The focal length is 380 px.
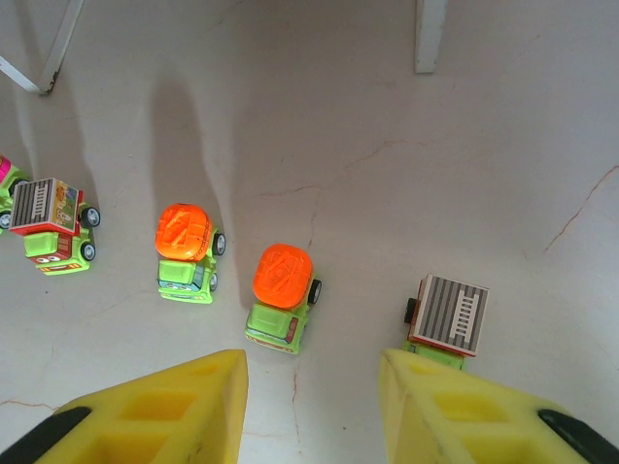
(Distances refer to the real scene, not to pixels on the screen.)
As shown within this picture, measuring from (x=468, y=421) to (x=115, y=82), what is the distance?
31.3 cm

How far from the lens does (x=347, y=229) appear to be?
216 mm

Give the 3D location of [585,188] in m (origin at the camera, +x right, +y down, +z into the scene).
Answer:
(0.147, -0.023, 0.202)

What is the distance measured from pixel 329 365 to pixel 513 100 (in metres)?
0.186

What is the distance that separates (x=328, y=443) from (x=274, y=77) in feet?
0.733

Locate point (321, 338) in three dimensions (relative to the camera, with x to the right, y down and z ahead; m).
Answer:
(0.006, 0.056, 0.200)

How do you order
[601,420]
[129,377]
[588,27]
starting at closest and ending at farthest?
[601,420]
[129,377]
[588,27]

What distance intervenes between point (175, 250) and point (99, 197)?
0.100 m

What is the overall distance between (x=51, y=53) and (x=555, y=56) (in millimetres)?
363

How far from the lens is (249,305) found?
0.212 metres

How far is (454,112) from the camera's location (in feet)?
0.750

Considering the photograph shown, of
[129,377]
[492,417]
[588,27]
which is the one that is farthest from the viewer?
[588,27]

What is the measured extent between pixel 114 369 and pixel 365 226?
0.535 ft

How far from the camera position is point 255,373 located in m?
0.200

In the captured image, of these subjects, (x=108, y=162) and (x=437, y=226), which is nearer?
(x=437, y=226)

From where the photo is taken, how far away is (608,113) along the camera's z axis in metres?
0.213

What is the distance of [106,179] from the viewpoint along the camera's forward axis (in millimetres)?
255

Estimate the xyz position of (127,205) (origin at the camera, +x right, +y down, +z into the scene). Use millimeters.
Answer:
(-118, -17, 246)

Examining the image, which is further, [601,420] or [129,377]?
[129,377]

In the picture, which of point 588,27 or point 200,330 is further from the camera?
point 588,27

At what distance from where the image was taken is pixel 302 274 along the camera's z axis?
17.8 centimetres

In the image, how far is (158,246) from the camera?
7.60 inches

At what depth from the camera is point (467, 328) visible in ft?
0.511
